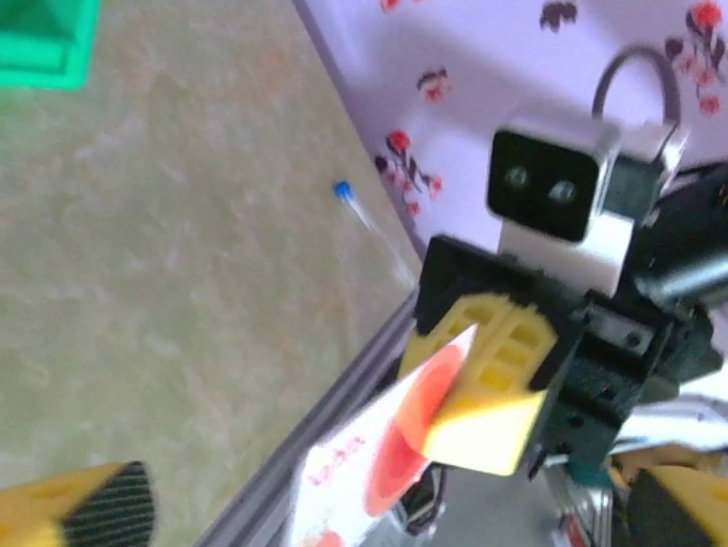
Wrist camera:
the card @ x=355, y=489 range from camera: 14.1 centimetres
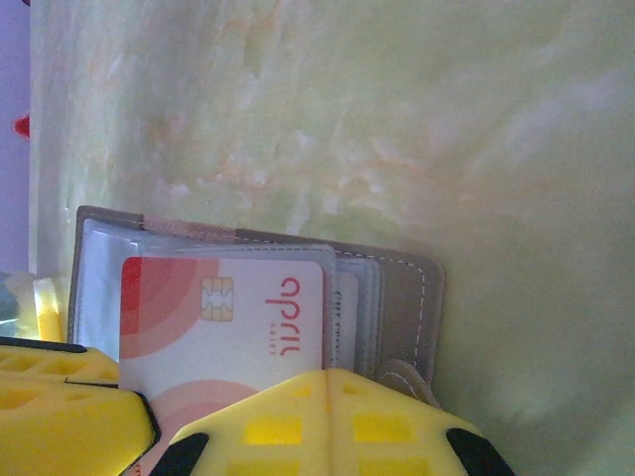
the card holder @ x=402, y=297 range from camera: 9.5 centimetres
